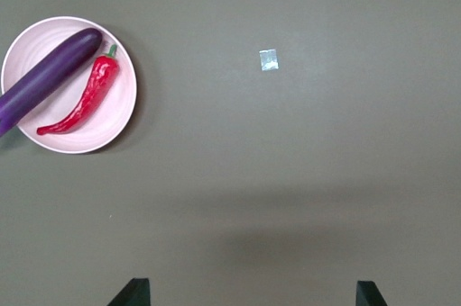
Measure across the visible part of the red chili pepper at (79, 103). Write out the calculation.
Actual size ≈ 14.5 cm
Opposite edges: (55, 132), (115, 61)
Apparent size = √((115 - 55)² + (132 - 61)²) = 93 px
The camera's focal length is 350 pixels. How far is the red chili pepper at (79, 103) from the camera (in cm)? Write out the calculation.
Distance = focal length · actual size / apparent size = 350 · 14.5 / 93 = 54.6 cm
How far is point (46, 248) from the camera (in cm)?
57.1
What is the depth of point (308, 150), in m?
0.542
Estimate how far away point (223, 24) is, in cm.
51.6
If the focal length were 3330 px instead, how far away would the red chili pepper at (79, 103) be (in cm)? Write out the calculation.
Distance = focal length · actual size / apparent size = 3330 · 14.5 / 93 = 519.2 cm
